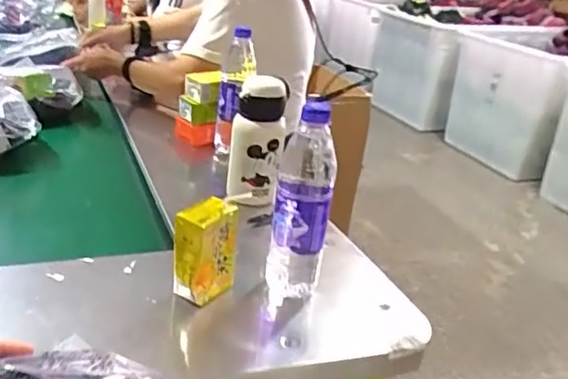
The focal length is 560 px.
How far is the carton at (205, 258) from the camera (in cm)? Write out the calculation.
Edge pixels: (208, 198), (201, 307)
Physical size ≈ 12.7 cm
Size in pixels = √((208 - 201)² + (307 - 198)²) = 109 px
Distance from the camera = focal length · physical size / size in pixels = 560 · 12.7 / 109 = 65.2 cm
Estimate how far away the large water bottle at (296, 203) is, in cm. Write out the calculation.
Edge pixels: (309, 98), (282, 303)
Physical size ≈ 23.9 cm
Size in pixels = √((309 - 282)² + (303 - 98)²) = 207 px
Distance from the camera = focal length · physical size / size in pixels = 560 · 23.9 / 207 = 64.7 cm
